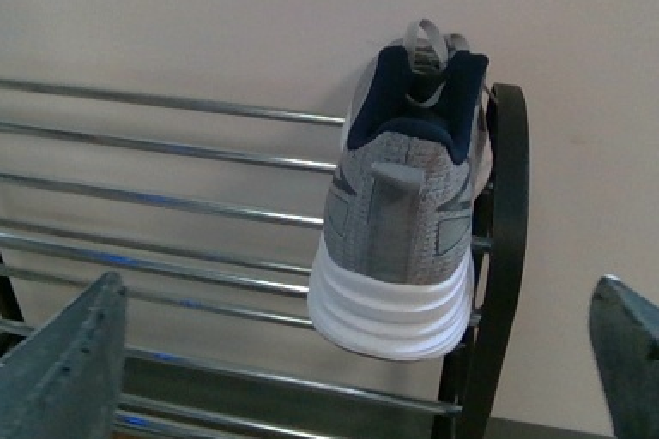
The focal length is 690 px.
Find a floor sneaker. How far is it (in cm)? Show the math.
Pixel: (392, 280)
Endpoints: (334, 175), (472, 203)
Span in the image = sqrt((472 - 334)^2 + (203 - 175)^2) = 141 px
Actual span ≈ 6.5 cm
Depth = focal length * actual span / span in the image = 690 * 6.5 / 141 = 31.8 cm
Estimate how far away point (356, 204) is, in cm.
30.0
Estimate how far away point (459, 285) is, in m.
0.32
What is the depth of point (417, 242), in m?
0.29
